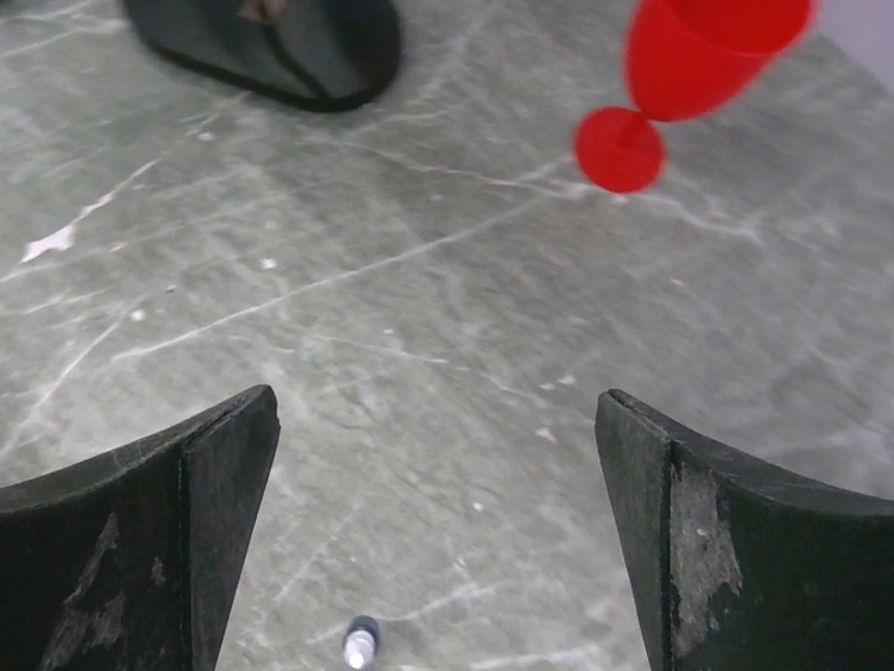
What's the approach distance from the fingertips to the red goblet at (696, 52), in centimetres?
19.7 cm

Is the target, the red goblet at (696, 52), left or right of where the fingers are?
Right

